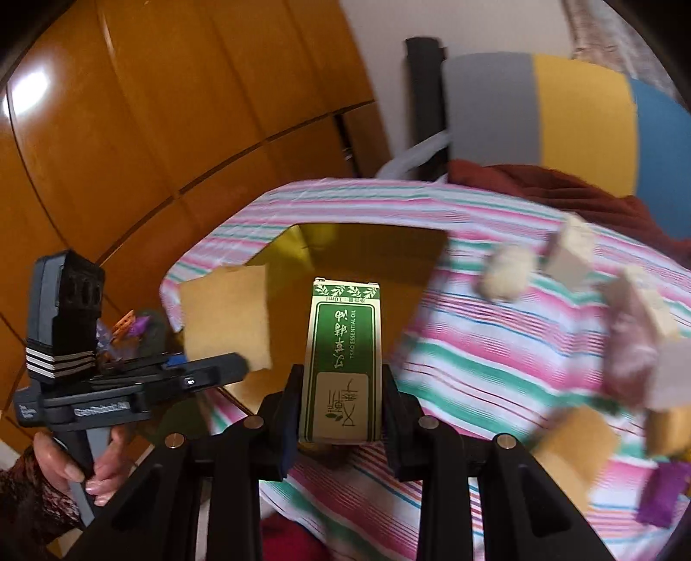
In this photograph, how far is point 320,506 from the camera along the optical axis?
0.529 ft

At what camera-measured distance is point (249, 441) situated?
67 mm

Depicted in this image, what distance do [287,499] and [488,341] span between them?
0.230 metres

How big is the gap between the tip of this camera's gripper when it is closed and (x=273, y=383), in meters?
0.164

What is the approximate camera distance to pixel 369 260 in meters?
0.377

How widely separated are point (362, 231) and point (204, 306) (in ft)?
0.848

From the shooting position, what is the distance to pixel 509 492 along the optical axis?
0.146 ft

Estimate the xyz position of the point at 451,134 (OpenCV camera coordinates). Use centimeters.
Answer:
(43.2, -64.0, 80.5)

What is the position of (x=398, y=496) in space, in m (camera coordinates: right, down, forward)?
(0.043, 0.141, 0.150)

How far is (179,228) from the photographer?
0.723 metres

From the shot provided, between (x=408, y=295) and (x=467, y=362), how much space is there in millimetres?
110

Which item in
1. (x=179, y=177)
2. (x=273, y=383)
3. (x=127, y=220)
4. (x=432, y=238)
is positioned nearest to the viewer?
(x=273, y=383)

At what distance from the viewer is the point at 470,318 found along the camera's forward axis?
24.8cm

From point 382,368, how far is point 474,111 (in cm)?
102.5

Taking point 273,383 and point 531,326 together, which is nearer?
point 531,326

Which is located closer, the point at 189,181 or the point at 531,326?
the point at 531,326

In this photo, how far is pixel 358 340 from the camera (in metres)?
0.116

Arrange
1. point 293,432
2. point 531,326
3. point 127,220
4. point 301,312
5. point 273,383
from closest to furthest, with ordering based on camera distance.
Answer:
1. point 293,432
2. point 531,326
3. point 273,383
4. point 301,312
5. point 127,220

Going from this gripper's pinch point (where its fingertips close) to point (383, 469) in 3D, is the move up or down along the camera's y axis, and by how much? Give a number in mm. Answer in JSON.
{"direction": "down", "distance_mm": 90}

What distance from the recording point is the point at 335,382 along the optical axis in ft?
0.346

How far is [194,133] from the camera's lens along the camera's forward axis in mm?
636

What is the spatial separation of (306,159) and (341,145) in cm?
22.9

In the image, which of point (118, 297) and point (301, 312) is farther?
point (118, 297)

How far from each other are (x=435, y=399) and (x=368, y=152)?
51.83 inches

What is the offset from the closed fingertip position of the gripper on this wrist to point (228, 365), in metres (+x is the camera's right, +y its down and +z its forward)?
(-0.074, 0.006, 0.030)

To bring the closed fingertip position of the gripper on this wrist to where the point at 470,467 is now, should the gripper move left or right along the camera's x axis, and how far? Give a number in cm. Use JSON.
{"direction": "right", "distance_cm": 3.9}

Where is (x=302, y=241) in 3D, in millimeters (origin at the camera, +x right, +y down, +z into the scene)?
(-63, -103, 449)
